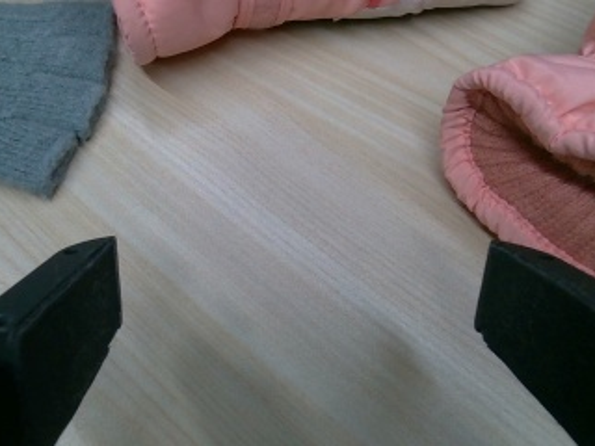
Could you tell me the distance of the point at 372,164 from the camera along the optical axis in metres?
0.149

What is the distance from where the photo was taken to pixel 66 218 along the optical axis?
127 millimetres

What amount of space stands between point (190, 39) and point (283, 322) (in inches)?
4.22

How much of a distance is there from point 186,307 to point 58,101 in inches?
3.69

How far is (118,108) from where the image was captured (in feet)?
0.485

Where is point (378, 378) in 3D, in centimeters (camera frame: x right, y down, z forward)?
(2.3, 4.4, 11.6)

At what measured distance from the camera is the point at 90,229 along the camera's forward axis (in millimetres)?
126

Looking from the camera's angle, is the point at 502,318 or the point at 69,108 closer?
the point at 502,318

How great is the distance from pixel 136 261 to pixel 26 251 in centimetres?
3.6

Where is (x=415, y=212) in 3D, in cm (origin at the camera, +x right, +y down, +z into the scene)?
(4.0, -0.3, 14.2)

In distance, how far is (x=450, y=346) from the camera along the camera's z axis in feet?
0.402

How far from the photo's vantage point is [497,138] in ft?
0.427

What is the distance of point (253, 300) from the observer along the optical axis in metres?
0.122

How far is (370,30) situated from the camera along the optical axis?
0.180 m

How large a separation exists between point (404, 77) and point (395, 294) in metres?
0.092

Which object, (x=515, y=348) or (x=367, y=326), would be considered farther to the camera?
(x=367, y=326)

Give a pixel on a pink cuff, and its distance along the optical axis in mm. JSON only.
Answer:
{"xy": [571, 157], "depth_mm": 117}

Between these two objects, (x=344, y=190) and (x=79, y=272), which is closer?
(x=79, y=272)
